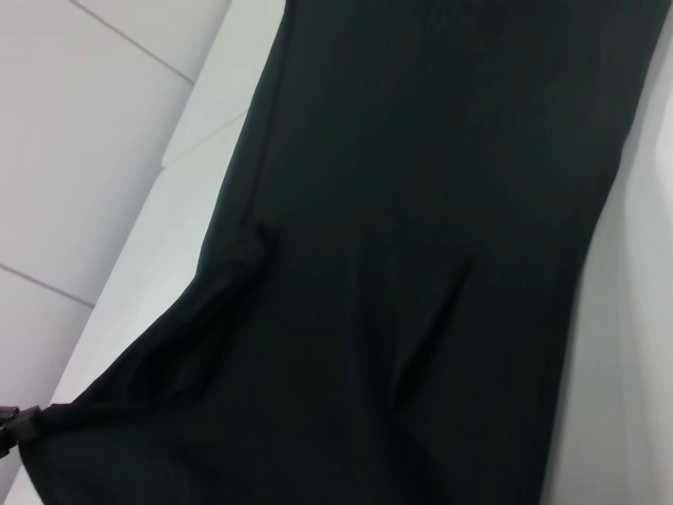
Estimate the distance between the camera and the spot at 639,482. Answer in cm.
=> 22.2 cm.
Determine the distance from the spot at 102,134 to the spot at 299,31. Answer in cm.
=> 39.0 cm.
Who's farther from the camera here, the spot at 248,43 or the spot at 299,31?
=> The spot at 248,43.
How far back from the lens is the spot at 514,48, in cm?
=> 38.1 cm.
Depth estimate for the spot at 641,152, please. Answer in cm.
=> 29.1 cm.
